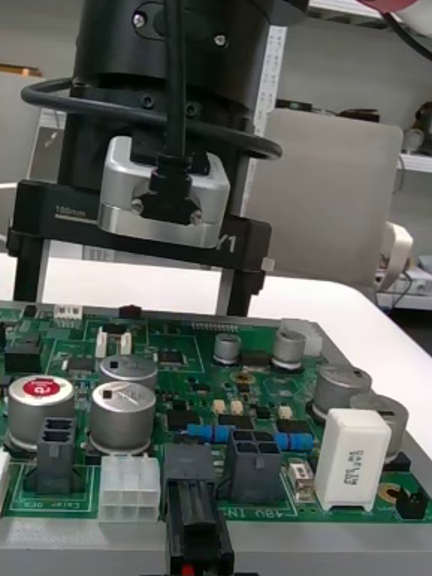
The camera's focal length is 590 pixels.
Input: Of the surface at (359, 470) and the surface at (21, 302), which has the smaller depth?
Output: surface at (359, 470)
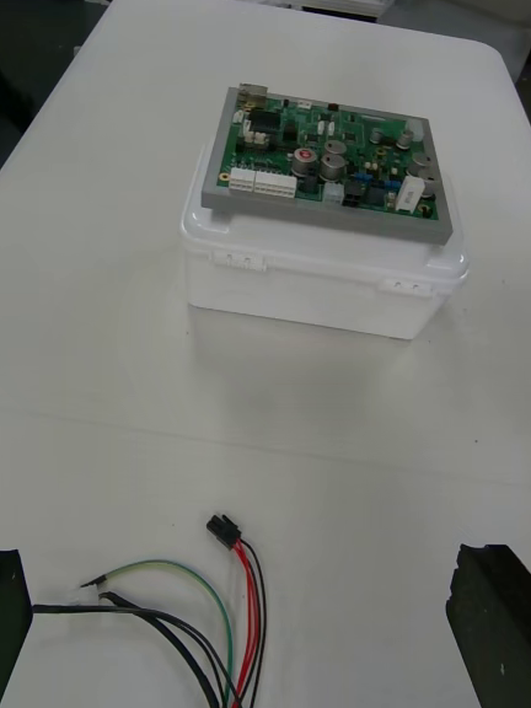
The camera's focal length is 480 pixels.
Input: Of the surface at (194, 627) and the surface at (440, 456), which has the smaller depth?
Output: surface at (194, 627)
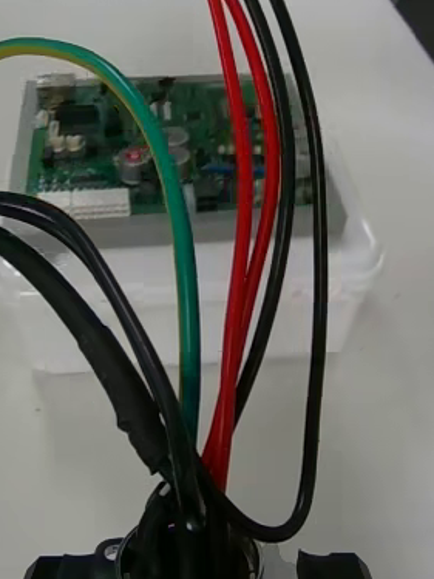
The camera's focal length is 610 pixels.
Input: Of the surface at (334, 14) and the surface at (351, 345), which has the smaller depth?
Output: surface at (351, 345)
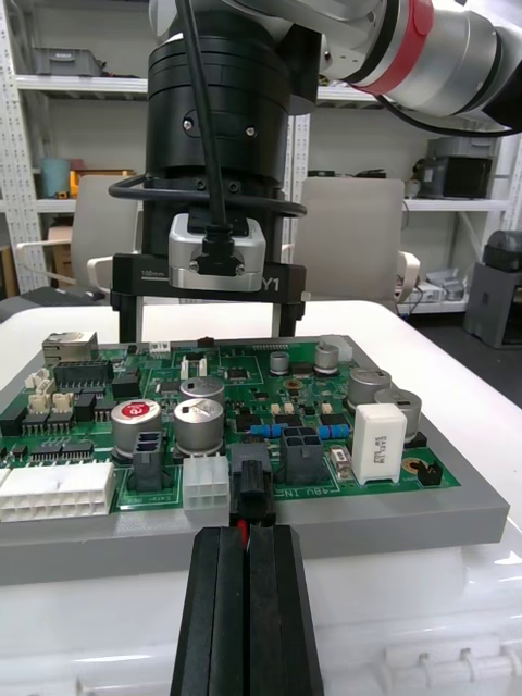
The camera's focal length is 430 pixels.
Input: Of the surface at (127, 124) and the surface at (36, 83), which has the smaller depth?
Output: surface at (36, 83)
